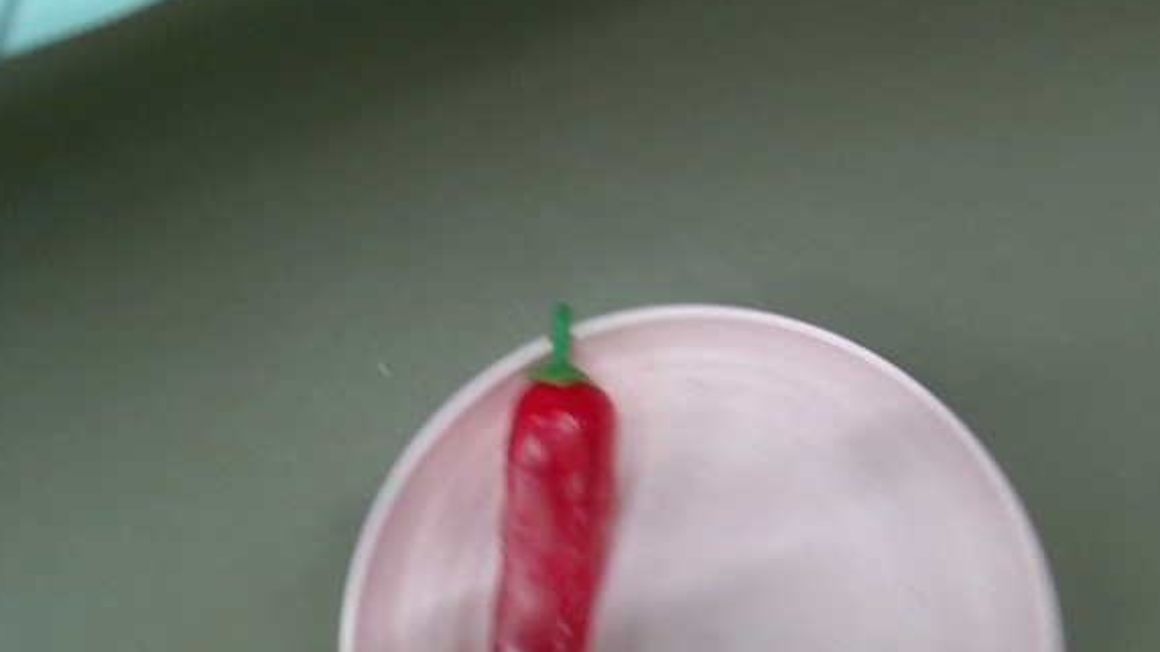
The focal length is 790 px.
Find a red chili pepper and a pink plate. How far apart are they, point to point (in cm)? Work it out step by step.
Red chili pepper: pixel (561, 425), depth: about 21.2 cm
Pink plate: pixel (819, 520), depth: about 23.9 cm
Gap in the image plane: about 8.2 cm
Depth gap = 23.9 - 21.2 = 2.7 cm
Straight-line distance = sqrt(gap in the image plane^2 + depth gap^2) = sqrt(8.2^2 + 2.7^2) = 8.6 cm
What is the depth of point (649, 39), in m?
0.256
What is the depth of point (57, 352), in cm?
25.7
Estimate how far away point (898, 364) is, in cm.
24.5
